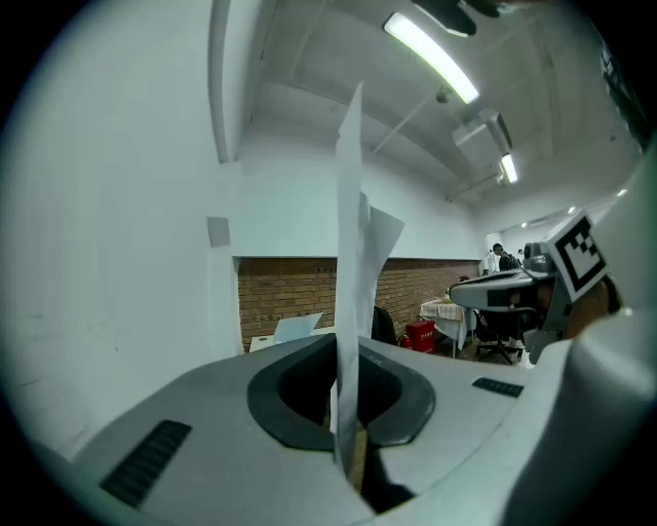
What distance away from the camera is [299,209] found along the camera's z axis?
138.5 cm

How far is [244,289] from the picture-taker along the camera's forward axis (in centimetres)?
121.3

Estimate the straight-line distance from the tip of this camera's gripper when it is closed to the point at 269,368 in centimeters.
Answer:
5.8

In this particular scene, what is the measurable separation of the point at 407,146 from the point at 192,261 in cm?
307.4

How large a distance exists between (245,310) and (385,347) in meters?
1.369

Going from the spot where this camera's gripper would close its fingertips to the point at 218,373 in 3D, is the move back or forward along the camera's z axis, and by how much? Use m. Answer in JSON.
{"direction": "back", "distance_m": 0.052}

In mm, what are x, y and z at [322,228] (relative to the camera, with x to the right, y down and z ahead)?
(-75, -333, 1441)

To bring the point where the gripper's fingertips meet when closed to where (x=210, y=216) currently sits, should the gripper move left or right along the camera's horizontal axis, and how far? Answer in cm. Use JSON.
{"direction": "left", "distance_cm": 82.2}

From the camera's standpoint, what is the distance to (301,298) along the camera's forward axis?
138.6 cm

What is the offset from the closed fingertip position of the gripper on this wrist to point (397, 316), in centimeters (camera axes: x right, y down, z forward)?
(81.4, 60.1, 166.0)

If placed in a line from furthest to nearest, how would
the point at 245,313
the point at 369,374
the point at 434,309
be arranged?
the point at 434,309 > the point at 245,313 > the point at 369,374

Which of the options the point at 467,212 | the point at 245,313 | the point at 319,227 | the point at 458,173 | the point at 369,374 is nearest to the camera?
the point at 369,374

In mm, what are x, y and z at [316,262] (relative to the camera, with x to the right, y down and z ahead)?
(-139, -13, 1511)

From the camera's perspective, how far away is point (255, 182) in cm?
125.8

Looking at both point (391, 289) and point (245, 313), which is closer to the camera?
point (245, 313)

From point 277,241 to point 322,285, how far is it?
58.6 centimetres

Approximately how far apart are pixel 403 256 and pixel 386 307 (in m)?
0.664

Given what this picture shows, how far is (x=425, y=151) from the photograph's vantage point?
2086 millimetres

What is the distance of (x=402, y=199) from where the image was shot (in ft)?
6.789

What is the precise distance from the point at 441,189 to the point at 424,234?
176.4 cm

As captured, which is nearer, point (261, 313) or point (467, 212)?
point (261, 313)

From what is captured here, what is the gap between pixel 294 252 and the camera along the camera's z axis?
1288 mm

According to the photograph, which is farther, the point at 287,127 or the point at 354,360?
the point at 287,127

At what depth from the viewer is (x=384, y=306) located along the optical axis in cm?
171.9

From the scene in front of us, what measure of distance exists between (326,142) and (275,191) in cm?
110.7

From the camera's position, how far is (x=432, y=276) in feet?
7.224

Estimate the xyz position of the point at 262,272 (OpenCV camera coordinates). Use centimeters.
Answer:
(-60.2, 7.9, 129.8)
